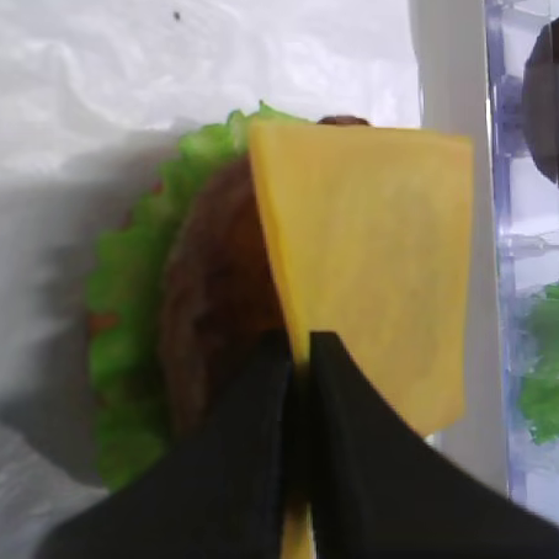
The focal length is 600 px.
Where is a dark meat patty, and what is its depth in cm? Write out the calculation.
Position in the image: (221, 303)
Endpoints: (163, 305), (274, 285)
Size in the image = sqrt((274 - 163)**2 + (305 - 285)**2) = 113 px
Physical size ~ 2.3 cm
Distance from the camera = focal length * physical size / size in the image = 600 * 2.3 / 113 = 12.2 cm
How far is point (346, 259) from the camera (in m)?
0.136
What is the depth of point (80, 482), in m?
0.143
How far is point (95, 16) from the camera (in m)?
0.144
